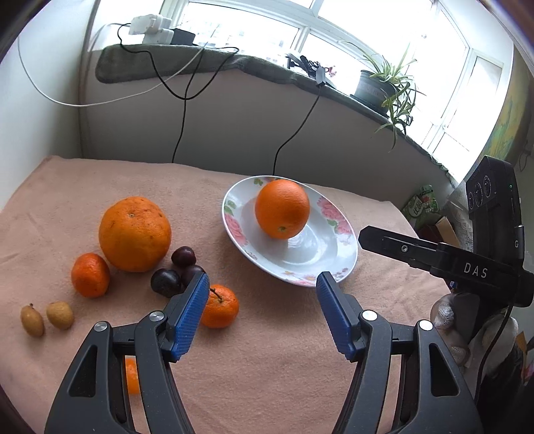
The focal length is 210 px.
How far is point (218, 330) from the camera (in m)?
0.156
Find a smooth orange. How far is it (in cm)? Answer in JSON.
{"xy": [282, 209], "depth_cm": 20.9}
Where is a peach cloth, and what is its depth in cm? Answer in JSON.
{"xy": [267, 384], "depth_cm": 13.1}
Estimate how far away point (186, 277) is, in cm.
16.8
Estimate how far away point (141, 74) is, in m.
0.270
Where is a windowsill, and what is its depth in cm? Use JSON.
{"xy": [234, 63], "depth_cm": 30.0}
